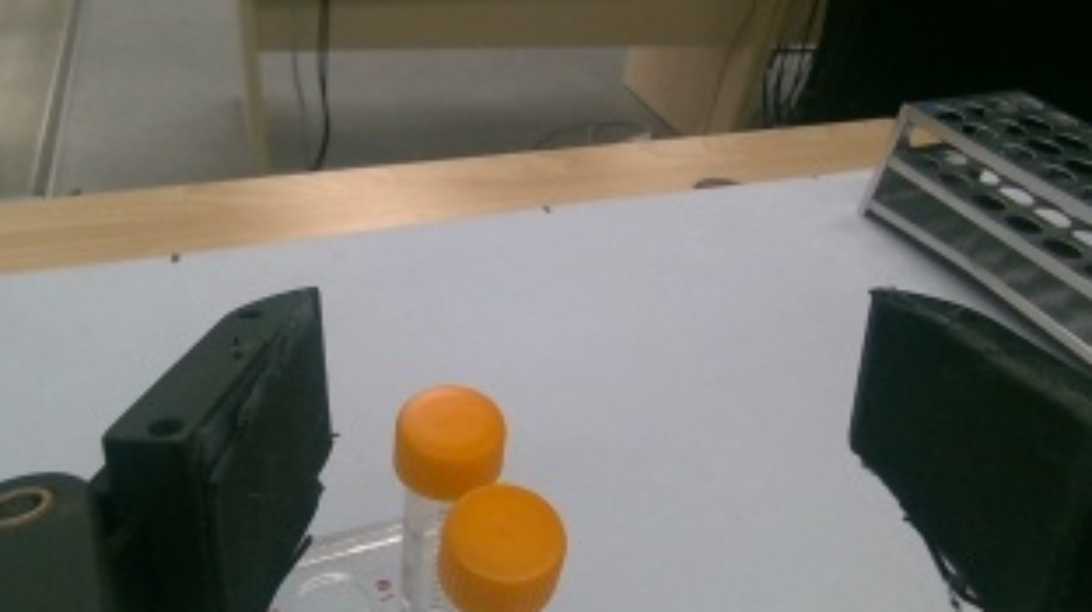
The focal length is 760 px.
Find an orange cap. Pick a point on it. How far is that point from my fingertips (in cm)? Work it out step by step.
Where the fingertips would meet: pixel (581, 339), depth ≈ 11.2 cm
Orange cap: pixel (502, 557), depth ≈ 12.2 cm
Ahead = object depth − fingertip depth = 12.2 − 11.2 = 1.0 cm
Right of the fingertips ≈ -1.2 cm
Down from the fingertips ≈ 3.5 cm
Straight-line distance = √(ahead² + right² + down²) = √(1.0² + (-1.2)² + 3.5²) = 3.8 cm
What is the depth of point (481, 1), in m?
1.48
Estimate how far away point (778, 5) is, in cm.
160.6
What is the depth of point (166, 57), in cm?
218.0
